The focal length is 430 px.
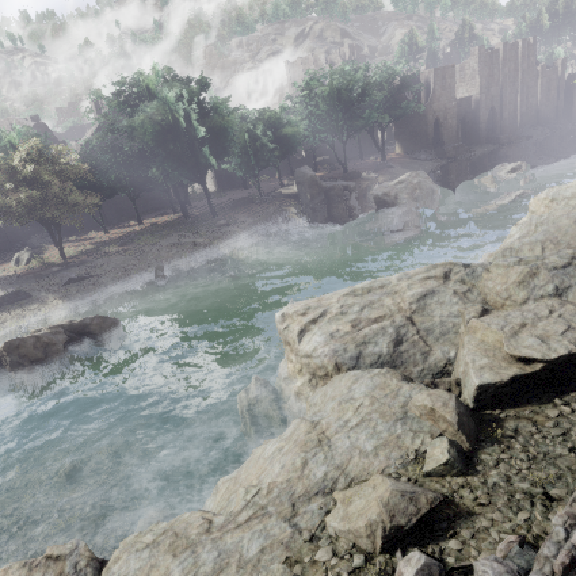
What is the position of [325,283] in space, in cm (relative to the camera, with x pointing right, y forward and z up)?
(213, 2488, 17)

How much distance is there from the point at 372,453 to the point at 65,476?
374 inches

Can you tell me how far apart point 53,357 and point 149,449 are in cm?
779

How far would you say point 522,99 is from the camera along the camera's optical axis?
68.6 metres

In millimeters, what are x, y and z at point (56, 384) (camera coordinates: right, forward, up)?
(-9606, 17554, -4009)

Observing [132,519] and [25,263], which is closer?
[132,519]

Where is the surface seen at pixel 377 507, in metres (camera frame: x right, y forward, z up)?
(1.35, 6.43, -3.35)

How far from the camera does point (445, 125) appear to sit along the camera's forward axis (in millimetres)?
61476

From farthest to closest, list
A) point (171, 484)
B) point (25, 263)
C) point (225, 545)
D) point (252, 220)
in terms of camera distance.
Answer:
point (252, 220)
point (25, 263)
point (171, 484)
point (225, 545)

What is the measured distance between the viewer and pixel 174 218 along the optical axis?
4249cm

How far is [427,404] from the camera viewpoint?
336 inches

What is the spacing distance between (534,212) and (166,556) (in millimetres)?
22527

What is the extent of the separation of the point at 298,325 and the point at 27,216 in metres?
23.6

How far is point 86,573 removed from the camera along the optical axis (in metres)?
7.24

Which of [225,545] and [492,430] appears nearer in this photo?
[225,545]

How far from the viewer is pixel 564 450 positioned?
7.42 meters

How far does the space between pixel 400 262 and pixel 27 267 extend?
26.0 metres

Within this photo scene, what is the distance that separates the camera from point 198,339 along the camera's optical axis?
2085cm

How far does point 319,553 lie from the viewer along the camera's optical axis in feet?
20.8

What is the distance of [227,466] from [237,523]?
544 cm

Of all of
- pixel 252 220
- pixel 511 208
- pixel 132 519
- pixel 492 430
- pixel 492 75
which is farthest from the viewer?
pixel 492 75

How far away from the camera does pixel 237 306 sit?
2410 cm

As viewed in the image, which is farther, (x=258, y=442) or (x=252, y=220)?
(x=252, y=220)
